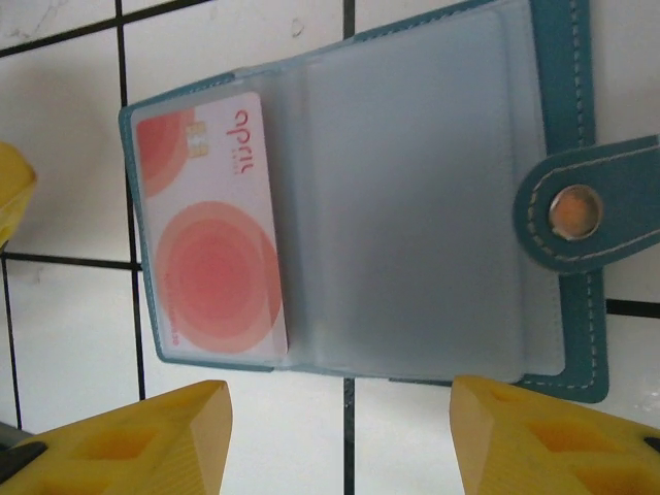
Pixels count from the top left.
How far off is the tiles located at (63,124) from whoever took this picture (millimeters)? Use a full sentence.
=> From where the picture was taken, the tiles located at (63,124) is about 184 mm away.
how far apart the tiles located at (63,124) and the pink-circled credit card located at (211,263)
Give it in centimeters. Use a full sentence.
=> The distance of the tiles located at (63,124) from the pink-circled credit card located at (211,263) is about 11.0 cm.
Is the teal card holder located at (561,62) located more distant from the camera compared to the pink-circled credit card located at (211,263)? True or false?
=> false
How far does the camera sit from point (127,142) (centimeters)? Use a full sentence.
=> Point (127,142) lies at roughly 16.0 cm from the camera.
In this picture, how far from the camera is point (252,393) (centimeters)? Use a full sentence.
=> Looking through the camera, point (252,393) is about 15.3 cm away.
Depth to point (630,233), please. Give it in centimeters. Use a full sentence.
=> Point (630,233) has a depth from the camera of 7.6 cm.
